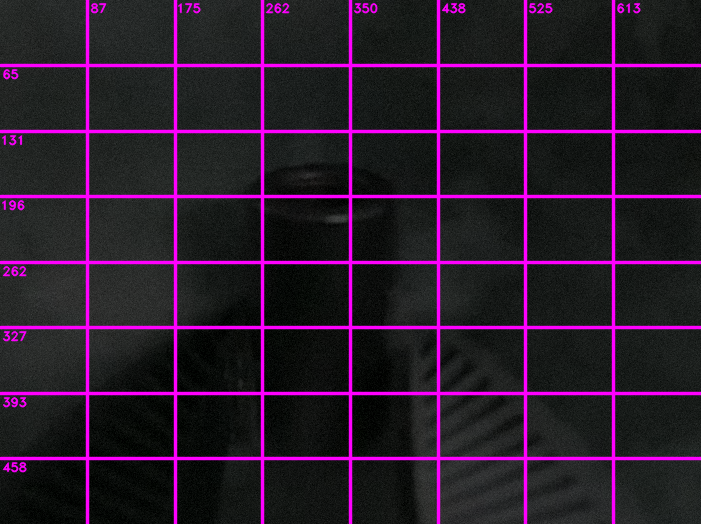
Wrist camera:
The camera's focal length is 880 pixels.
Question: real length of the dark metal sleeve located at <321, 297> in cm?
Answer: 3.9 centimetres

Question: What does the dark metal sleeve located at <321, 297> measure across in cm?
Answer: 1.8 centimetres

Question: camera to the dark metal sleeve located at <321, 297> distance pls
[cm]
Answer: 11.2 centimetres

